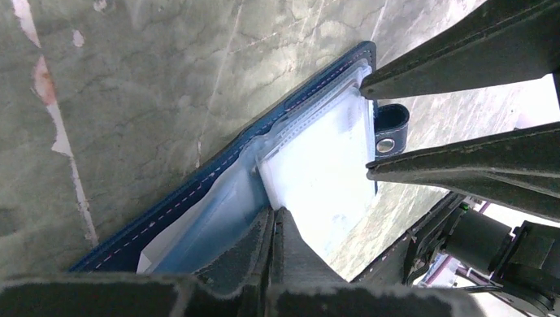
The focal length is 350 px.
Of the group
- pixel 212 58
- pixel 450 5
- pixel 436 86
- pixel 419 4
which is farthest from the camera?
pixel 450 5

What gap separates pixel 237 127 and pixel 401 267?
0.988 ft

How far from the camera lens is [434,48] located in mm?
116

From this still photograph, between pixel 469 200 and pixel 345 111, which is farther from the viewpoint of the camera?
pixel 469 200

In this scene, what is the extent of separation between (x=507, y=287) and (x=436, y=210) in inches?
4.01

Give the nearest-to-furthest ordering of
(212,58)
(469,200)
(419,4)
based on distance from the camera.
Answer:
(212,58)
(419,4)
(469,200)

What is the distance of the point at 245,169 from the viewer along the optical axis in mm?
122

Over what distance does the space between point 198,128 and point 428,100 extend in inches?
7.16

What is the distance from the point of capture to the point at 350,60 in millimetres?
150

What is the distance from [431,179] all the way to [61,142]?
0.12m

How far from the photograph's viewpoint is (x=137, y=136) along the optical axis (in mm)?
99

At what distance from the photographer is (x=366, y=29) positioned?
156mm

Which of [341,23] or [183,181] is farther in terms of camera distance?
[341,23]

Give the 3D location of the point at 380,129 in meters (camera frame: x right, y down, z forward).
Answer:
(0.051, -0.015, 0.177)

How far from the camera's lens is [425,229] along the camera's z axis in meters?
0.36

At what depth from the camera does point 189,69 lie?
0.336ft

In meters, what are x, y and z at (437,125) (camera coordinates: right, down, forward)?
(0.123, -0.026, 0.271)

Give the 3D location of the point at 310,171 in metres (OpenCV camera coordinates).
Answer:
(0.013, 0.005, 0.146)

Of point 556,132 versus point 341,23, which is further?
point 341,23

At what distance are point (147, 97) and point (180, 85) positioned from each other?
0.01m

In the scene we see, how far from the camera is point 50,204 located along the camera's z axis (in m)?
0.09

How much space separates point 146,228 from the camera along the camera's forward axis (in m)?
0.11

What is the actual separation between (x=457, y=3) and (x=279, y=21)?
151 mm
